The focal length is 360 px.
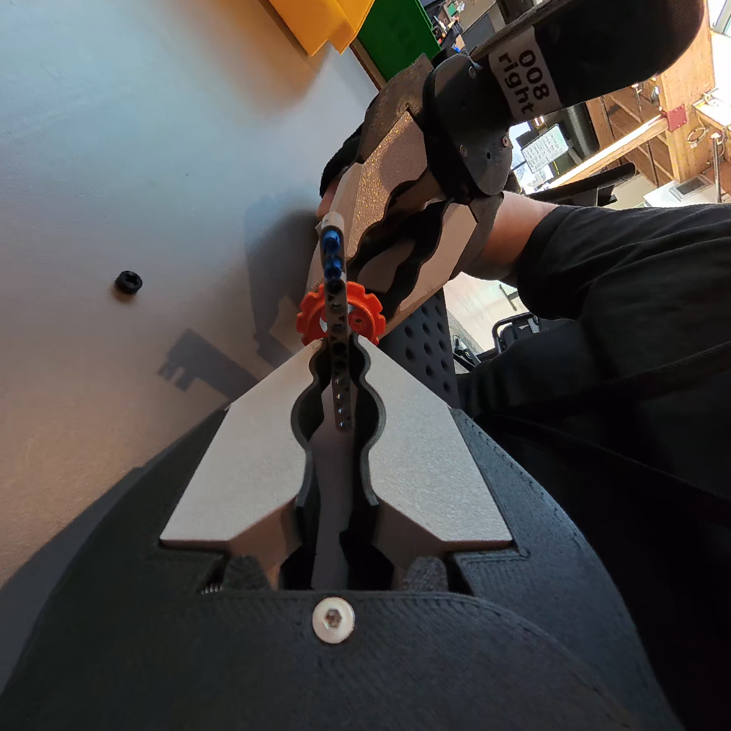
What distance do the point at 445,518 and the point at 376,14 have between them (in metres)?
0.844

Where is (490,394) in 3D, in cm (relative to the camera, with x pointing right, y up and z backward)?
(10.6, -2.5, -31.1)

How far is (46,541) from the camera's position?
0.268ft

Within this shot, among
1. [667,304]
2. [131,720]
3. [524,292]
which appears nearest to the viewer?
[131,720]

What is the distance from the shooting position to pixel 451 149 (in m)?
0.190

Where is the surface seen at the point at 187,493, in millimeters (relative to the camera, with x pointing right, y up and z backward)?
(-36, -26, -70)

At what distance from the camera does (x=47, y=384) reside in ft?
0.308

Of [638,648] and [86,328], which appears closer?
[638,648]

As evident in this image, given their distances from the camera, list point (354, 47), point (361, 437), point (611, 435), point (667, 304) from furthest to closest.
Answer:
point (354, 47) → point (667, 304) → point (611, 435) → point (361, 437)

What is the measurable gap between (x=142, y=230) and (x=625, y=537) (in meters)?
0.291

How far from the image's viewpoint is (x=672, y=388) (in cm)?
23.3

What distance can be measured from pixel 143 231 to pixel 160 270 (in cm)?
1.8

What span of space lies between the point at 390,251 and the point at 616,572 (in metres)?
0.224

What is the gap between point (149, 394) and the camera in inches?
4.52

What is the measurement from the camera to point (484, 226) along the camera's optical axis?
0.214m

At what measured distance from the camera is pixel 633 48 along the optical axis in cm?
15.2

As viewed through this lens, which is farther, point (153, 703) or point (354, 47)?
point (354, 47)

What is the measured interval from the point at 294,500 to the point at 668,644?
22.5 centimetres

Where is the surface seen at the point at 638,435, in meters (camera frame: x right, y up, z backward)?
(0.168, -0.044, -0.231)

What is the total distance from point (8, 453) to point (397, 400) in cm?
9.9

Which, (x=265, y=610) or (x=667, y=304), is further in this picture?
(x=667, y=304)

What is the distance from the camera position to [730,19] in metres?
4.802

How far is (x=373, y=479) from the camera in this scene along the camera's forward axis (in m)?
0.075
